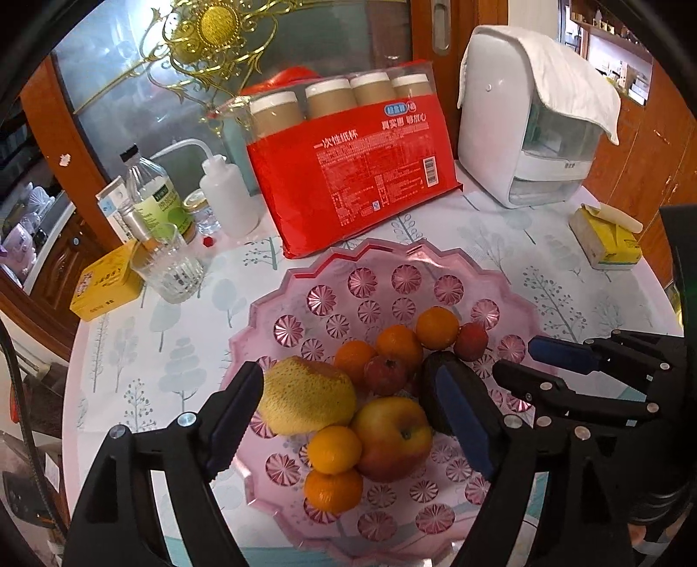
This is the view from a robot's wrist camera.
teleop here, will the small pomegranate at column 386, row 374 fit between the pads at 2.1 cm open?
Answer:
No.
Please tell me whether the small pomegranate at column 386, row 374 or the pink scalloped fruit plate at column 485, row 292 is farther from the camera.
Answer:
The pink scalloped fruit plate.
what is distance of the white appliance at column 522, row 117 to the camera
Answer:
22.9 cm.
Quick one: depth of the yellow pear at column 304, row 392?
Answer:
16.4 cm.
